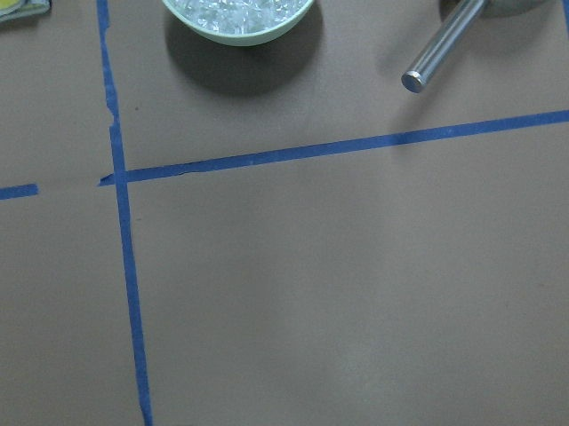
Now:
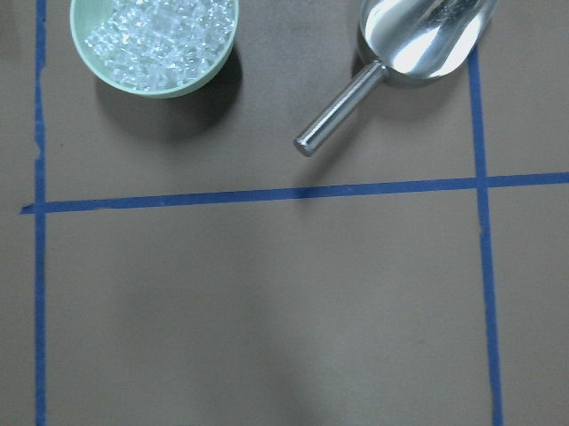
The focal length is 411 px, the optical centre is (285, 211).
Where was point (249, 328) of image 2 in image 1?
[355, 286]
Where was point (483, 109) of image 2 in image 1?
out of view
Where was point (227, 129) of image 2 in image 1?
[312, 77]
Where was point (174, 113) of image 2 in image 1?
[254, 65]
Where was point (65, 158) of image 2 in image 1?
[142, 123]
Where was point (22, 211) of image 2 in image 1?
[101, 183]
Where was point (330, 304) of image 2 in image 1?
[438, 254]
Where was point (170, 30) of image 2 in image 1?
out of view
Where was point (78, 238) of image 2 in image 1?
[165, 206]
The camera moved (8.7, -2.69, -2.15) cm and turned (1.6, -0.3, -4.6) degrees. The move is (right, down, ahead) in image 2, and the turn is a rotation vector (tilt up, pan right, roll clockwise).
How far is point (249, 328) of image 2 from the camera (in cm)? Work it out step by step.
Match in image 1: (355, 286)
Lens distortion: small
Corrected for the turn = (355, 286) rotated by (-1.6, 0.3, 4.6) degrees = (351, 303)
Disparity in x = 351 − 249 = 102 px
Pixels from centre = 351 − 285 = 66 px
Depth = (focal length × move right − pixels from centre × move ahead) ÷ disparity = (411 × 8.7 − 66 × (-2.15)) ÷ 102 = (3575.7 − (-141.9)) ÷ 102 = 3717.6 ÷ 102 = 36.4 cm
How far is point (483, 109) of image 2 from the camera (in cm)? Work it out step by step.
Match in image 1: out of view, so can't triangulate
Depth ≈ 37.2 cm
